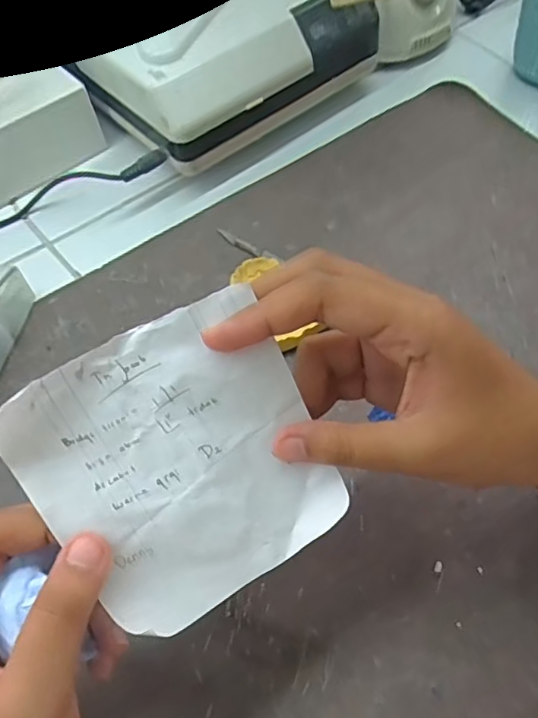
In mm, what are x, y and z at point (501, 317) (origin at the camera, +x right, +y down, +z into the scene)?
(148, -25, 341)

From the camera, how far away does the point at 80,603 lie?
16.9 cm

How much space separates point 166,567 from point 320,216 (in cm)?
28.2

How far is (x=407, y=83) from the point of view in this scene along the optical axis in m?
0.491

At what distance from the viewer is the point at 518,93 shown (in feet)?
1.582

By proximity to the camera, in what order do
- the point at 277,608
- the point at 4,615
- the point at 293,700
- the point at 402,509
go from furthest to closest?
the point at 402,509
the point at 277,608
the point at 293,700
the point at 4,615

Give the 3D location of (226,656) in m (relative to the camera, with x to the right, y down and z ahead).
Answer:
(-0.021, 0.141, 0.238)

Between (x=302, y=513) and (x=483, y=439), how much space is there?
7.6 cm

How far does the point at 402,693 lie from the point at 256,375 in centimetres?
16.0

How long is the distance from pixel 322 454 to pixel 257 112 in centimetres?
30.0

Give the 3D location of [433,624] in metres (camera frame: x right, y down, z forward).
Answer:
(0.080, 0.129, 0.236)

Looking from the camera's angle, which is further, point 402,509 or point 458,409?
point 402,509

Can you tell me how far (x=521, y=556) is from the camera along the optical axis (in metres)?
0.250

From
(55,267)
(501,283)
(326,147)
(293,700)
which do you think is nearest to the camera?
(293,700)

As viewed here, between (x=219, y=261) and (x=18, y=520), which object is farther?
(x=219, y=261)

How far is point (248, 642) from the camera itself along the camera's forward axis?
241 mm

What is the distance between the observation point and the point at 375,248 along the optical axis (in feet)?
1.264

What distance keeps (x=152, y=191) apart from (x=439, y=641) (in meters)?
0.358

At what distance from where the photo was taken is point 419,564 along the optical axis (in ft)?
0.836

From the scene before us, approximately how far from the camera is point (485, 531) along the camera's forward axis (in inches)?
10.26

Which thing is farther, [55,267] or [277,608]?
[55,267]

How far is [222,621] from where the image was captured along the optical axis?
24.7 cm

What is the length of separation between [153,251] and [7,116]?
12.6cm
